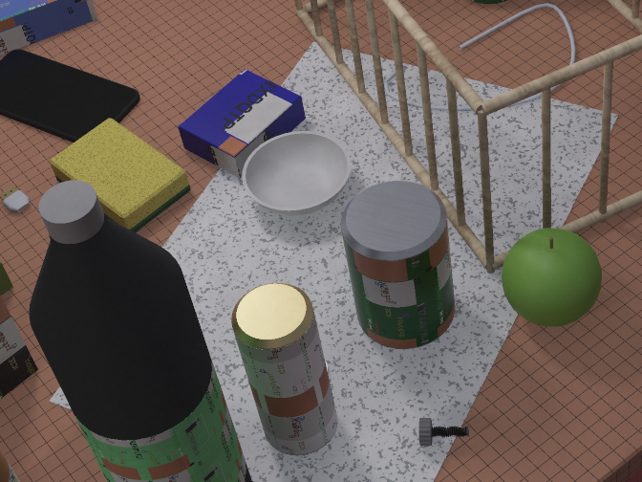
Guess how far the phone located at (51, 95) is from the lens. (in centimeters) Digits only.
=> 119.6
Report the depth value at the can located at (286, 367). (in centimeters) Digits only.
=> 83.4
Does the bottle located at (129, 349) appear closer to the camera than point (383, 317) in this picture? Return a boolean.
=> True
